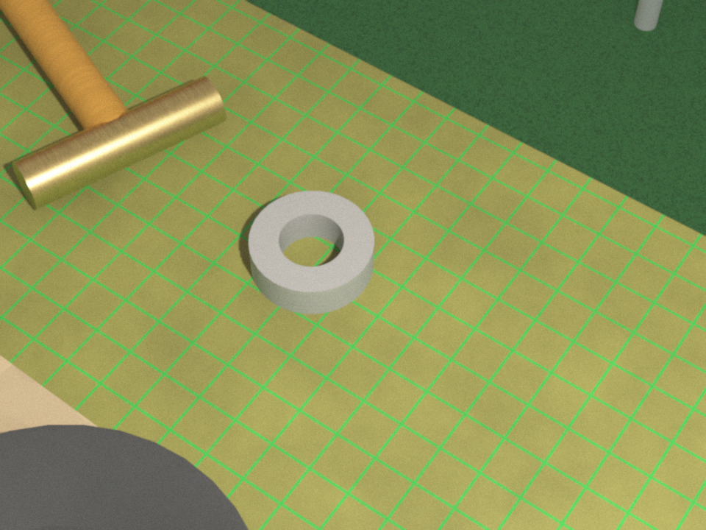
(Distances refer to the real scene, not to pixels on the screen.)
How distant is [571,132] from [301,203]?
3.007 feet

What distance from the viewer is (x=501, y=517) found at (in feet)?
1.86

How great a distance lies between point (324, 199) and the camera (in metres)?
0.65

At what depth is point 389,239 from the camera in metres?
0.65

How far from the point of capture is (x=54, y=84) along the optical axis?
2.285ft

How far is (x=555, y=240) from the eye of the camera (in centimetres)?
65.4

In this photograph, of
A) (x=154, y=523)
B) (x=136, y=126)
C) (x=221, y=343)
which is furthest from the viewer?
(x=136, y=126)

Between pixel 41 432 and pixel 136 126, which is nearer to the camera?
pixel 41 432

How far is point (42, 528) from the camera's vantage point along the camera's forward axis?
0.56 m

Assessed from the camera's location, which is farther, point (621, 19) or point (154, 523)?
point (621, 19)

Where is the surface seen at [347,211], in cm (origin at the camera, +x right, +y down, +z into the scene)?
(-0.3, -2.6, 64.1)

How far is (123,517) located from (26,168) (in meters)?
0.19

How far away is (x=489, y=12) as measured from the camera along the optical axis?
1622 mm

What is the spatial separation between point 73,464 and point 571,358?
0.771 ft

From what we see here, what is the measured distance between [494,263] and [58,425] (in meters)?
0.23

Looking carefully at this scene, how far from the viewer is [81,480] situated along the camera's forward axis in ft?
1.85

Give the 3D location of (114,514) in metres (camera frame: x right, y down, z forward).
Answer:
(-0.103, 0.108, 0.559)

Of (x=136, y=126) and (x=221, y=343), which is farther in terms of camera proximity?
(x=136, y=126)

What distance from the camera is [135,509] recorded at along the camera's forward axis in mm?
557

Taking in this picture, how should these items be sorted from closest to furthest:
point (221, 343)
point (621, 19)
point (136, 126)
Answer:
1. point (221, 343)
2. point (136, 126)
3. point (621, 19)

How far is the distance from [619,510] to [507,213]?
6.66 inches

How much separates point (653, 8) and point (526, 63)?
0.555ft

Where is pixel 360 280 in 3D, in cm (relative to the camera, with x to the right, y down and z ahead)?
(0.4, 0.8, 62.6)
